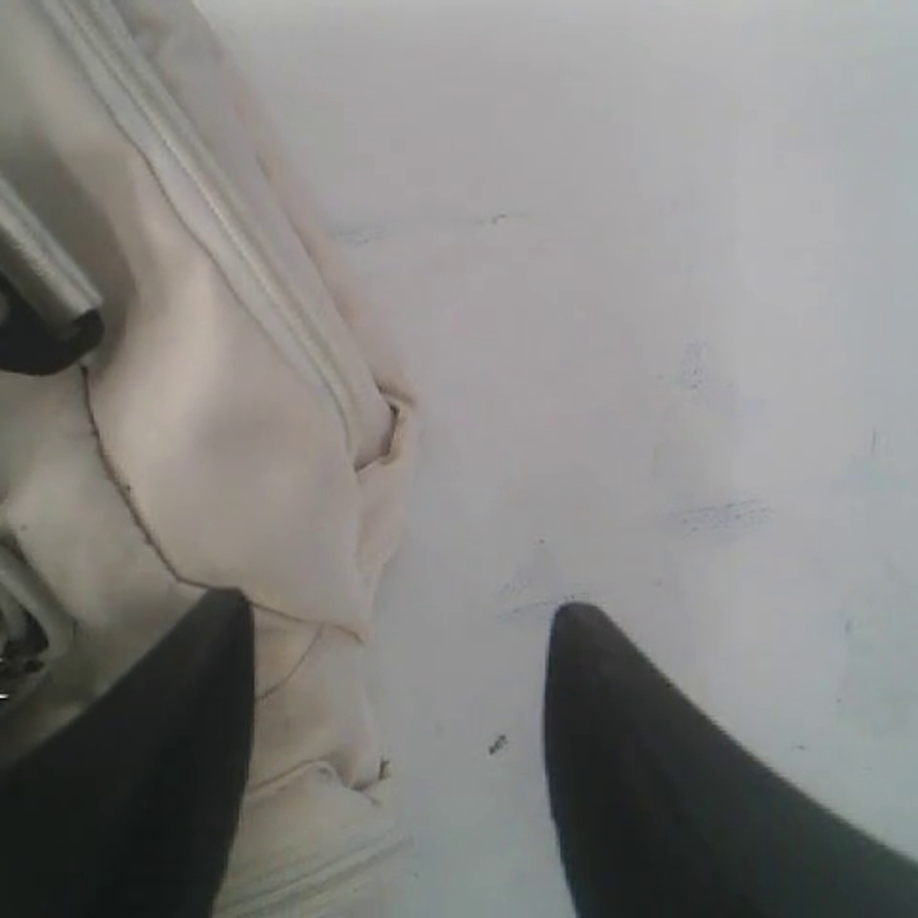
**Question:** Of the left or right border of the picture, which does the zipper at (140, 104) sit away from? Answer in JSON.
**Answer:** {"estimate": "right"}

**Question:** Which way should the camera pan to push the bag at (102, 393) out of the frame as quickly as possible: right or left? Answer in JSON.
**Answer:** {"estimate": "right"}

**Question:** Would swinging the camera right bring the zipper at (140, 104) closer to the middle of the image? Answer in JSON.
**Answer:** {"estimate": "no"}

